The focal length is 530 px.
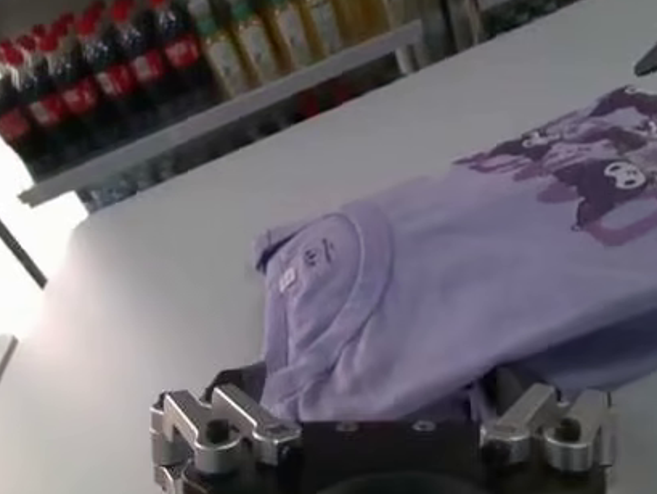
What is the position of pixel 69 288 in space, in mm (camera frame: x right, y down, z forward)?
(-230, 37, 477)

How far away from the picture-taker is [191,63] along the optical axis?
104.6 centimetres

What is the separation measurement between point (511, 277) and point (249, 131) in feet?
3.842

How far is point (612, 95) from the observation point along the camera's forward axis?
0.342 meters

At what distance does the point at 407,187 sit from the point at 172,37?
0.846m

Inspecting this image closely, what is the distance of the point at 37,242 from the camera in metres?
1.799

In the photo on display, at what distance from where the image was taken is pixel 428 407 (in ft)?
0.736

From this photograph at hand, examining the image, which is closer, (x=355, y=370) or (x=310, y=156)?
(x=355, y=370)

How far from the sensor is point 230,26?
3.448ft

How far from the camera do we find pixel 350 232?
303 millimetres

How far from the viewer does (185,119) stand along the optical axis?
106.3 cm

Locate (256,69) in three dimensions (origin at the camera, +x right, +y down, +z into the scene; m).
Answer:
(-0.146, -0.357, 1.075)

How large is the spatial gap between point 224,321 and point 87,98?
849mm

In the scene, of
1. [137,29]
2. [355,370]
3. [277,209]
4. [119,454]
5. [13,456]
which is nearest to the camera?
[355,370]

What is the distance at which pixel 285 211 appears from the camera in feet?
1.479

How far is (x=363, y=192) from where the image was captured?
1.413ft

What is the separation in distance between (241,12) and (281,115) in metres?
0.328

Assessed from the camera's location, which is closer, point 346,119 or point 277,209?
point 277,209

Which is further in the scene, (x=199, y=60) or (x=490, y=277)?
(x=199, y=60)

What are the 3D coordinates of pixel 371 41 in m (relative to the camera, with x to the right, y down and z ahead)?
(0.089, -0.417, 1.071)

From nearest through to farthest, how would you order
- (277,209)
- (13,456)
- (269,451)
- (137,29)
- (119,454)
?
(269,451), (119,454), (13,456), (277,209), (137,29)

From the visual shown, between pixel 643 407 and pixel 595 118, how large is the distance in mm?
193

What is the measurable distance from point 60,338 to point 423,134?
1.135 ft
